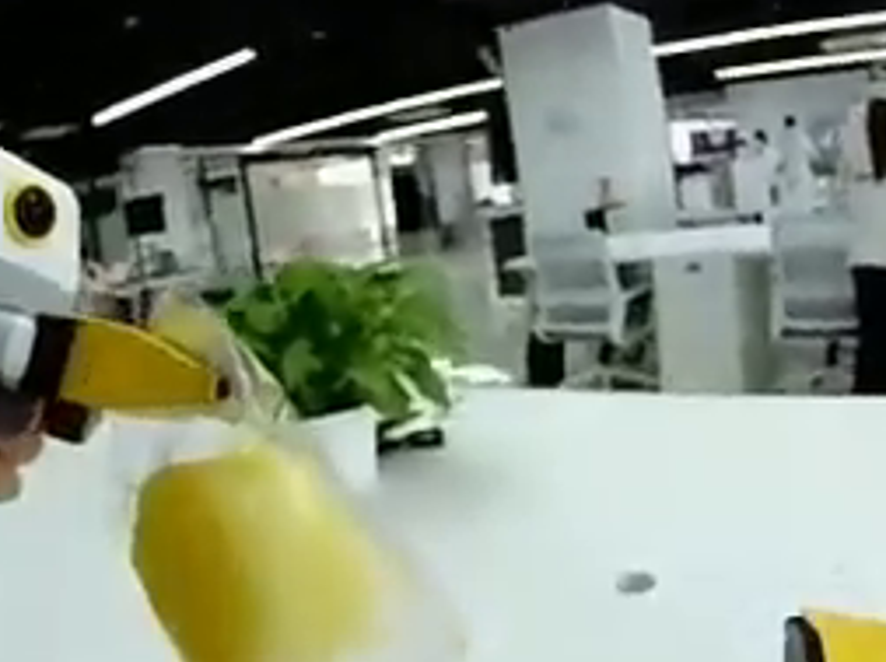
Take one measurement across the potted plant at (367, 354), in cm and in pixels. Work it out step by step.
Physical size ≈ 23.6 cm
Opposite edges: (301, 264), (415, 419)
Size in the image = √((415 − 301)² + (419 − 264)²) = 192 px
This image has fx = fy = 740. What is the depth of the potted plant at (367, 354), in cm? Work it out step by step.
Depth = focal length × physical size ÷ size in the image = 740 × 23.6 ÷ 192 = 91.0 cm
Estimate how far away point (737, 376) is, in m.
2.923
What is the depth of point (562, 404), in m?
1.190
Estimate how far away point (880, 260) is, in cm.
211.0
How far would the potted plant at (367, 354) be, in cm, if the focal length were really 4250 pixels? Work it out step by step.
Depth = focal length × physical size ÷ size in the image = 4250 × 23.6 ÷ 192 = 522.4 cm
